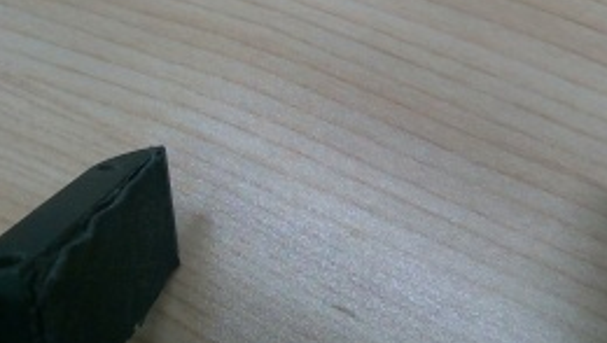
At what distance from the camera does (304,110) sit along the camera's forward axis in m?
0.111

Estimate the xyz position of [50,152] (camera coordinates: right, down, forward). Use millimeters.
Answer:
(-53, -4, 113)

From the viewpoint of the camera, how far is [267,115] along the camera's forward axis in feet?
0.365

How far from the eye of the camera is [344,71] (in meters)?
0.114

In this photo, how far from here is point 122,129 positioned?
11.4 cm

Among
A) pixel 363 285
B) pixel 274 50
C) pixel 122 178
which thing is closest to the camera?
pixel 122 178

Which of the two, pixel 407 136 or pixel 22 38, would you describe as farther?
pixel 22 38

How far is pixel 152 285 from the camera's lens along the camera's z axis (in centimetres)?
8.3

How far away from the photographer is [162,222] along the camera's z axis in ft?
0.272

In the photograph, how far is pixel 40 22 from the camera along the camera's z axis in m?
0.128

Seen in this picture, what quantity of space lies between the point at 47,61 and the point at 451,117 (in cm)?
9.3

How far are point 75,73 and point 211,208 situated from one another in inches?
1.89

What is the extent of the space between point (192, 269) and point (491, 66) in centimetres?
7.7

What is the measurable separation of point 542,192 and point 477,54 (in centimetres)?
3.5

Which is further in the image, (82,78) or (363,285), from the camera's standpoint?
(82,78)

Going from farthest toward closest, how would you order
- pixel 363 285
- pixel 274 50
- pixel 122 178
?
pixel 274 50, pixel 363 285, pixel 122 178

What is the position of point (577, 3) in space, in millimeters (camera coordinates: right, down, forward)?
(67, -41, 115)

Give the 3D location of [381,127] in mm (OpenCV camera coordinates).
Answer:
(17, -10, 107)

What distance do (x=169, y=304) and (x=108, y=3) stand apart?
0.077 meters

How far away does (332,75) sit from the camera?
114 millimetres

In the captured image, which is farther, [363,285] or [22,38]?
[22,38]

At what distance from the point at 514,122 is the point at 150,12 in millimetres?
90

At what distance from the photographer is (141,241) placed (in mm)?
77
